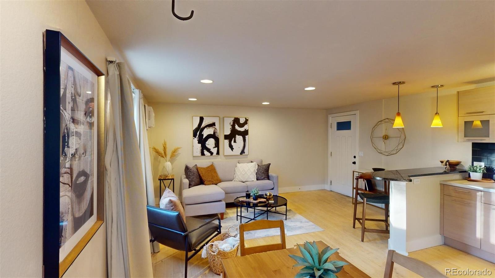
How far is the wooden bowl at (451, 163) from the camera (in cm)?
332.0
